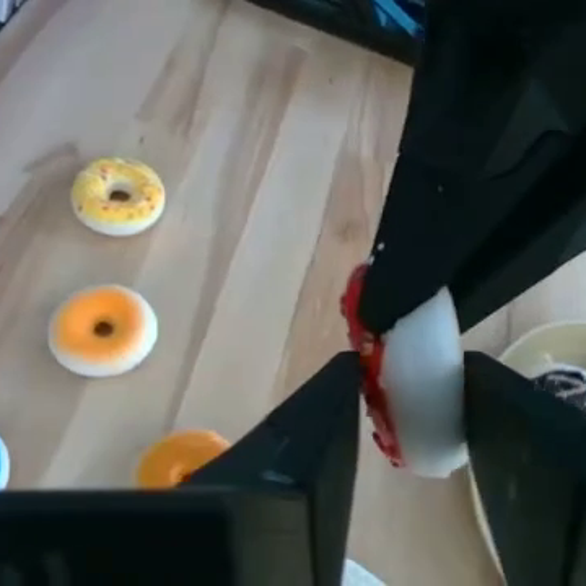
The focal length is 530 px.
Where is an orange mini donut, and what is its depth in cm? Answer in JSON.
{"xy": [103, 332], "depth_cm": 26.7}
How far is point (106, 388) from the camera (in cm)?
26.6
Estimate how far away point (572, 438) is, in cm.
6.9
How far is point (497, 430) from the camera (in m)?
0.085
